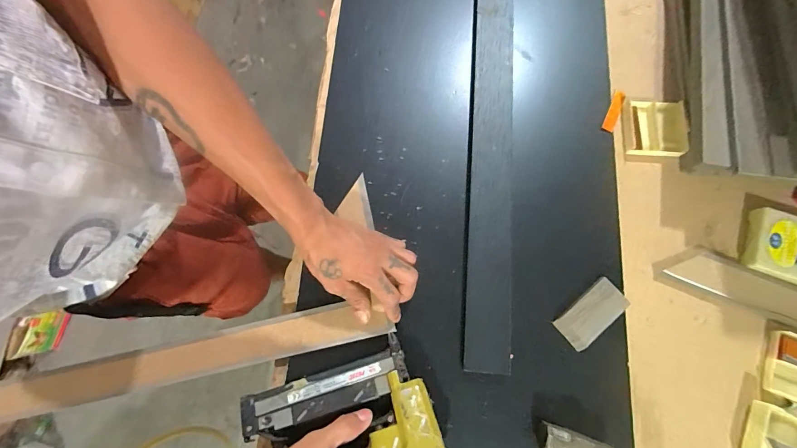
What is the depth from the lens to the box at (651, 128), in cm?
44.5
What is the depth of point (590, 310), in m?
0.39
